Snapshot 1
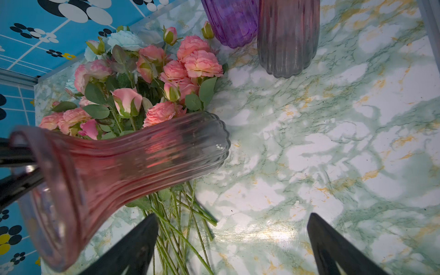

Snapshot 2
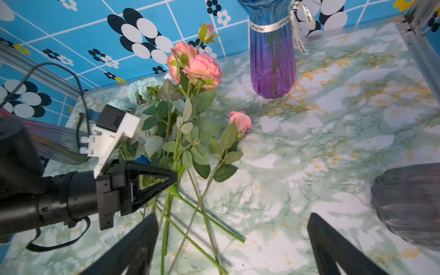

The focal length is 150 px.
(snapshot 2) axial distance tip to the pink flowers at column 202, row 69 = 18.8 cm.
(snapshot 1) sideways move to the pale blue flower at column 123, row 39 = Left by 20.8 cm.
